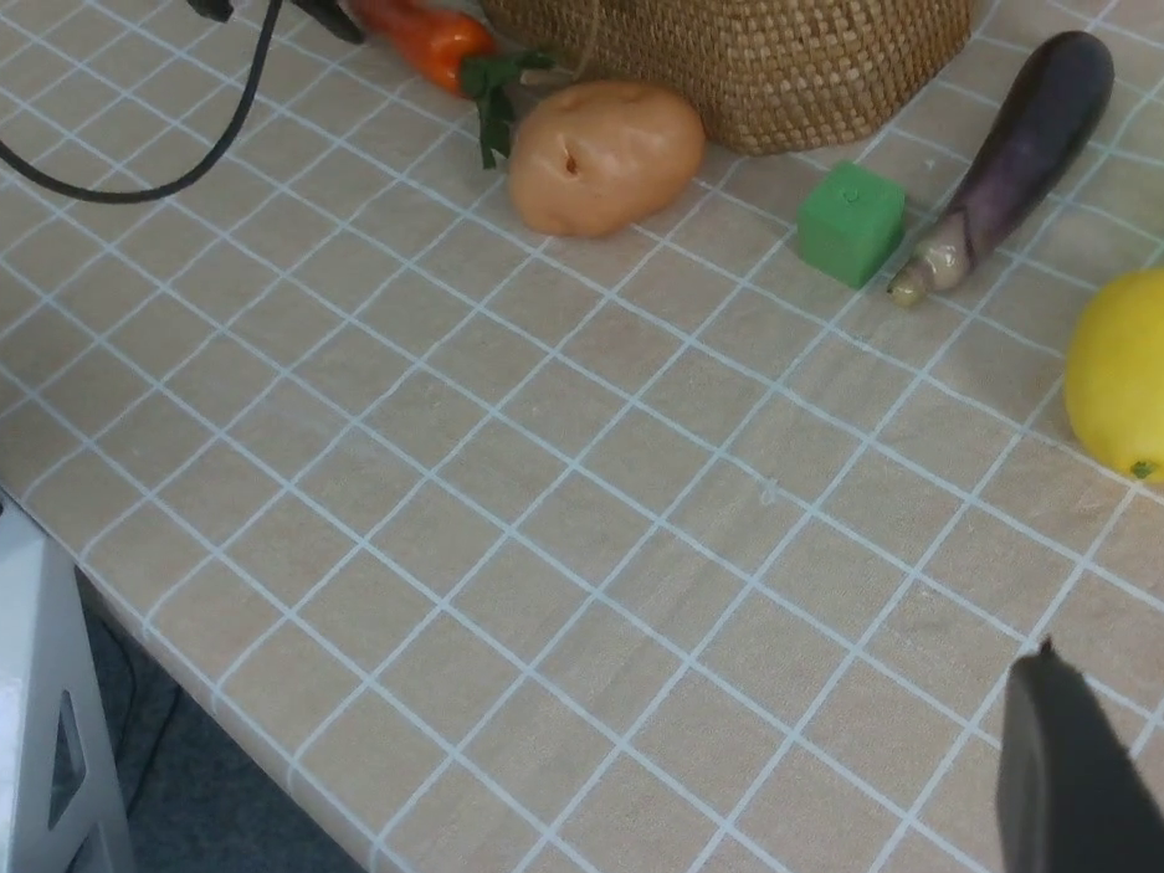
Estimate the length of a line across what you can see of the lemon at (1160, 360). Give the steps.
True span: about 7.9 cm
Opposite edges: (1160, 268), (1160, 482)
Span in pixels = 482 - 268 = 214 px
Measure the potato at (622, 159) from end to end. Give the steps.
True span: about 8.7 cm
Opposite edges: (511, 154), (700, 164)
Span in pixels = sqrt((700 - 511)^2 + (164 - 154)^2) = 189 px
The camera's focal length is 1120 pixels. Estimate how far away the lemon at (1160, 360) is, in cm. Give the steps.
Distance = focal length * true span / span in pixels = 1120 * 7.9 / 214 = 41.3 cm
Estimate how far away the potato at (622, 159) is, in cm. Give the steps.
Distance = focal length * true span / span in pixels = 1120 * 8.7 / 189 = 51.6 cm
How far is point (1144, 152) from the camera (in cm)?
53.6
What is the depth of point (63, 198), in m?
0.617
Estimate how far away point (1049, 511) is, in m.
0.443
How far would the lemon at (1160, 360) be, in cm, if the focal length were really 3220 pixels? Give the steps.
Distance = focal length * true span / span in pixels = 3220 * 7.9 / 214 = 118.9 cm
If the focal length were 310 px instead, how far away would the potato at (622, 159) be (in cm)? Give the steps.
Distance = focal length * true span / span in pixels = 310 * 8.7 / 189 = 14.3 cm
